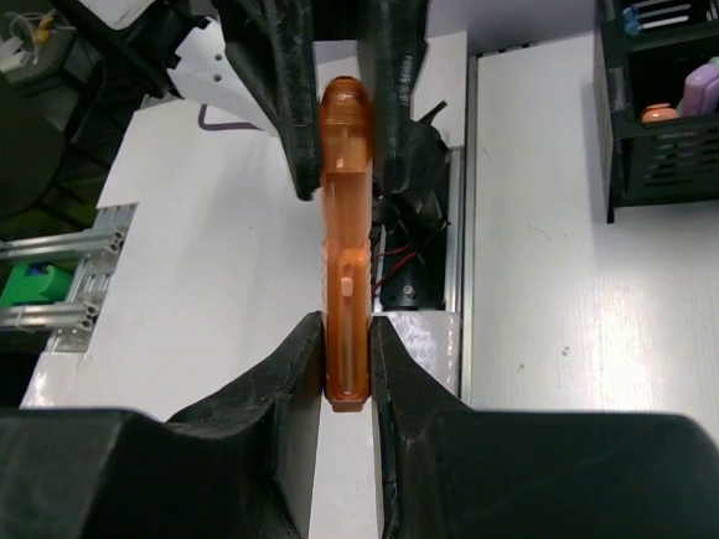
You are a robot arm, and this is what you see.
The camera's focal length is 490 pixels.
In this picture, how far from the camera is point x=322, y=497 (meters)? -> 0.081
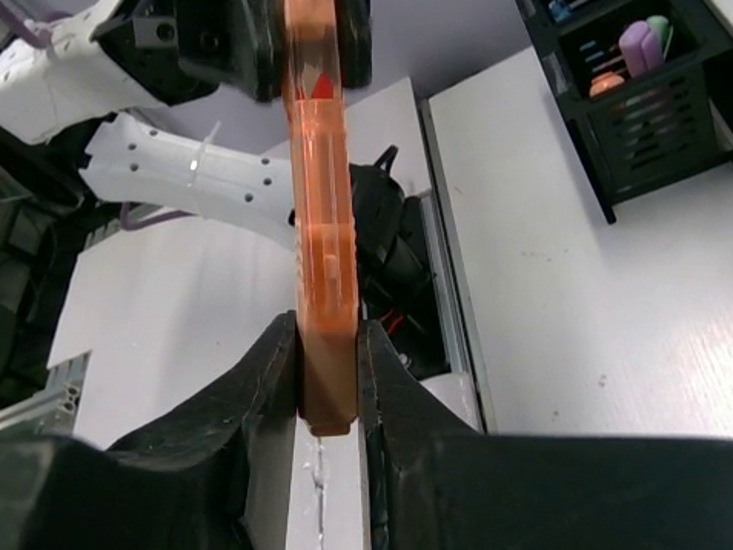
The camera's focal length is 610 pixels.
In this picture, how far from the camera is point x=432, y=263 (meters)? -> 0.561
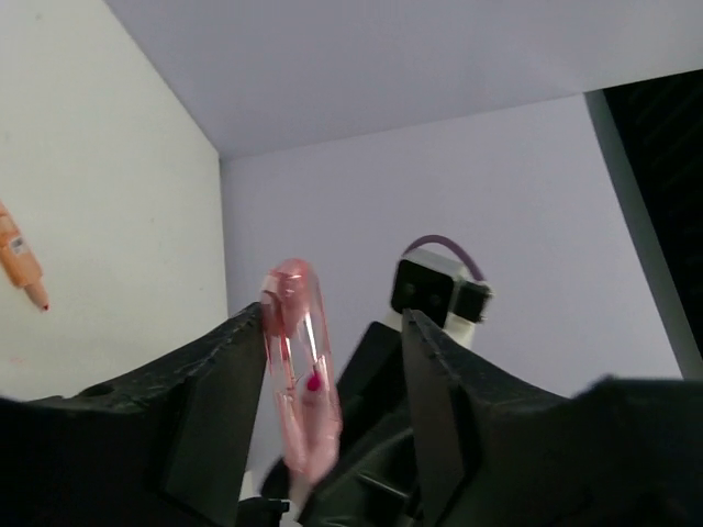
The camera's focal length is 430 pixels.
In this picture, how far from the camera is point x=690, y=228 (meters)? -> 2.371
